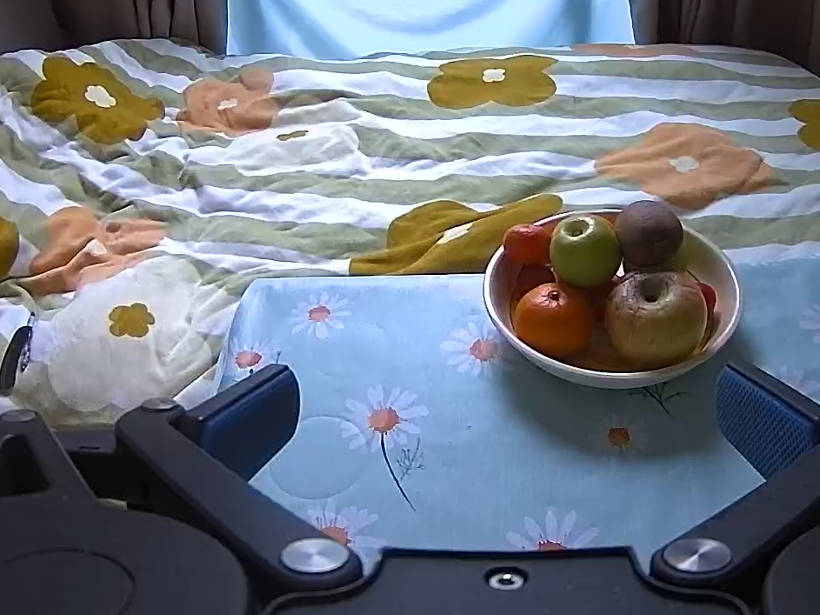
Which way, left or right, should the small red fruit seen at (526, 242) be dragged across the image to reach the white bowl seen at (722, 316)?
Answer: right
Is the brown round fruit seen at (650, 233) too wide for gripper fingers that max out at 10 cm?
Answer: no
Someone wants to drag the green apple seen at (584, 250) to the daisy-print cloth seen at (430, 403). Do they drag it right or left in the picture?
Answer: left
On screen, must the daisy-print cloth seen at (430, 403) move down or up to reach the brown round fruit seen at (650, 233)?
Answer: up
